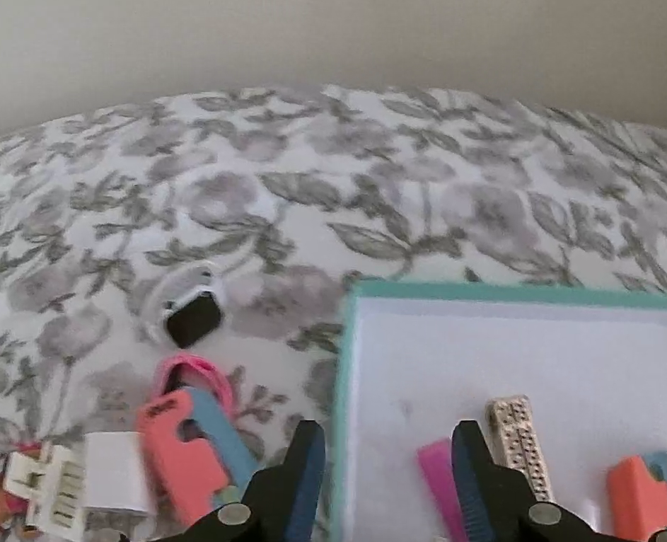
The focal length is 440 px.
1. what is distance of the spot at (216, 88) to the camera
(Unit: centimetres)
It's 48.9 cm away.
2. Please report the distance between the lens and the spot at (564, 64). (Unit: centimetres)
The depth is 41.0 cm.
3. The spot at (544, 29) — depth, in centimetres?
Depth: 38.8 cm.
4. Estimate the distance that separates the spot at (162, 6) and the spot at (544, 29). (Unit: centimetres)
About 43.3 cm.
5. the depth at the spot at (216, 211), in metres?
About 0.320 m from the camera.
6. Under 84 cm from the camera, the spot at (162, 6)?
yes
